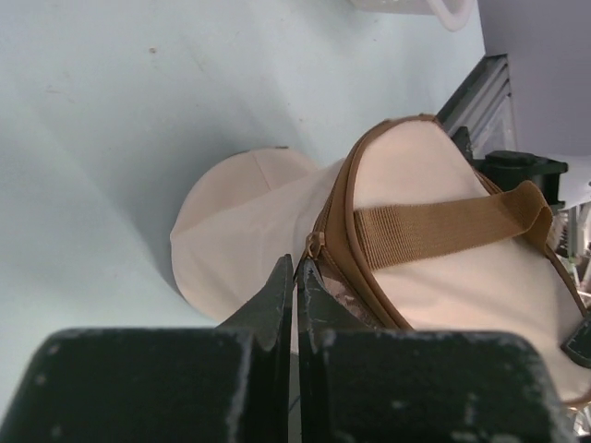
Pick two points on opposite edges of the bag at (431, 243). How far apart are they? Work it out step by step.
True span ≈ 25.2 cm
Opposite edges: (195, 187), (569, 277)
Apparent span = √((569 − 195)² + (277 − 187)²) = 385 px
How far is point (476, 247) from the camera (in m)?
0.184
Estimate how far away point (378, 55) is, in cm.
41.3
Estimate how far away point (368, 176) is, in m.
0.169
